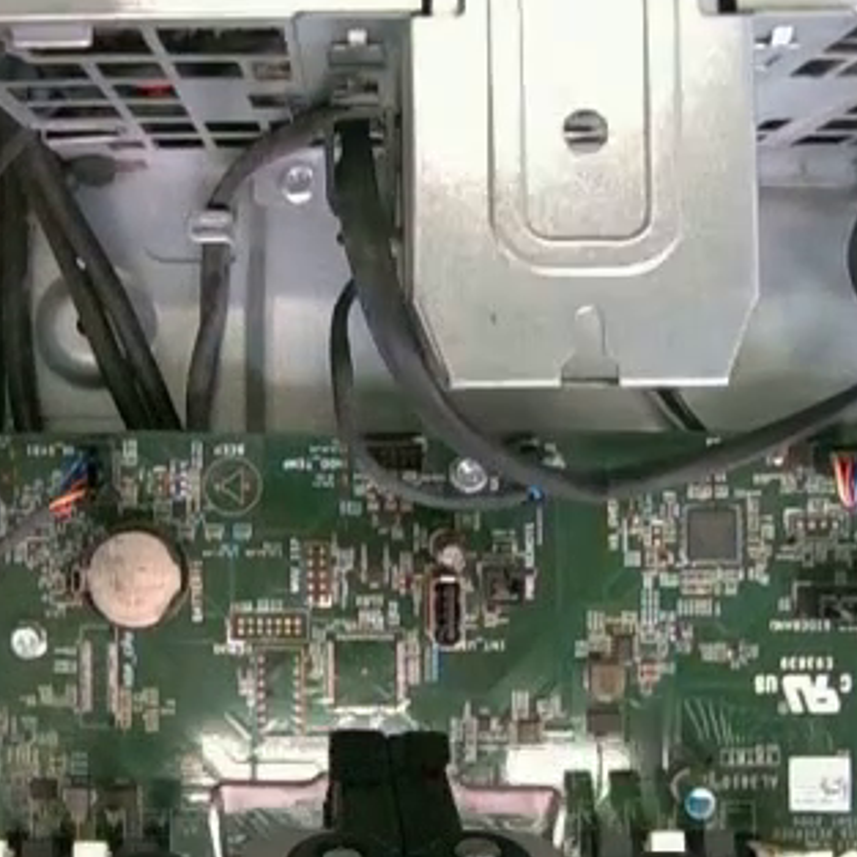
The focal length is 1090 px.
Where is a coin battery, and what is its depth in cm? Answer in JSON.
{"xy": [132, 570], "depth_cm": 22.7}
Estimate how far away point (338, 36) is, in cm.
16.5
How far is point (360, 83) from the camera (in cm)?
18.4
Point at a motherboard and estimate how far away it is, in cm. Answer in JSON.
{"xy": [691, 592], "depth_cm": 23.1}
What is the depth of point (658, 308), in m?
0.151
